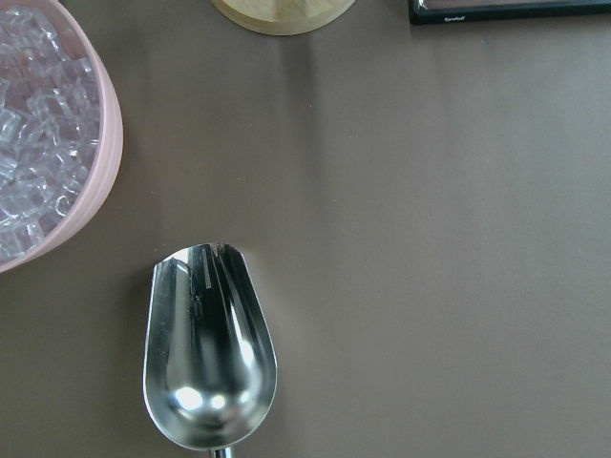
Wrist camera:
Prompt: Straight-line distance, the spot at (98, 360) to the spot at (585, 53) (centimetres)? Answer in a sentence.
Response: The vector from the spot at (98, 360) to the spot at (585, 53) has a length of 46.6 cm.

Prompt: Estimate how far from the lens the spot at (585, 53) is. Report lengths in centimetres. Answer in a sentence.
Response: The spot at (585, 53) has a depth from the camera of 35.5 cm.

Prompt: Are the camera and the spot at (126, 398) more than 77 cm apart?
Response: No.

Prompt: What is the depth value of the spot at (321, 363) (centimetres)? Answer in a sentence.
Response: Measured from the camera, the spot at (321, 363) is 35.3 cm away.

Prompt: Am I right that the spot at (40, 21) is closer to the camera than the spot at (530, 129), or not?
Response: Yes.

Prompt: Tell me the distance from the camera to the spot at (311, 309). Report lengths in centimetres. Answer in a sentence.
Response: The photo places the spot at (311, 309) at a depth of 35.5 cm.

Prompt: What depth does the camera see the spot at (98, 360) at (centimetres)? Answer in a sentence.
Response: From the viewpoint of this photo, the spot at (98, 360) is 35.8 cm away.

